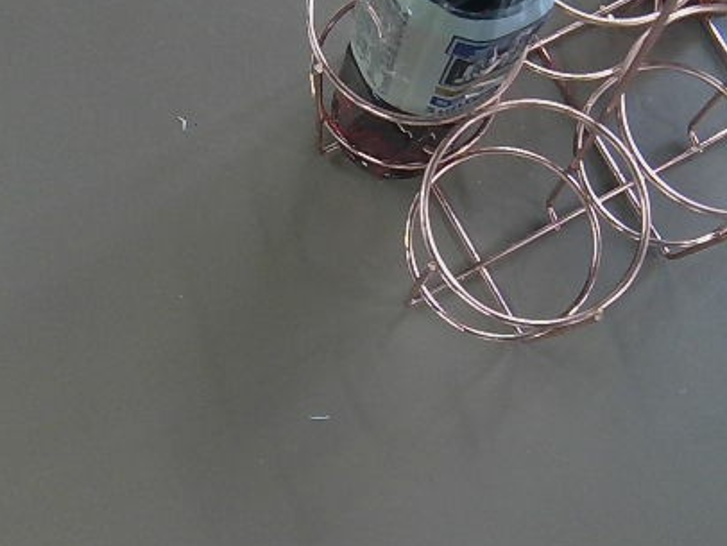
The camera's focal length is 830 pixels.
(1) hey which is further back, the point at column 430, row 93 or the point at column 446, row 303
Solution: The point at column 446, row 303
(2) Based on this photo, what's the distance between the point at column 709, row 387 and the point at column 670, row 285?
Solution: 5.5 centimeters
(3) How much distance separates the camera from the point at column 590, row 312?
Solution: 39.6 centimeters
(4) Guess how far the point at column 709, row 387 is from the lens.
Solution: 41.4 centimeters
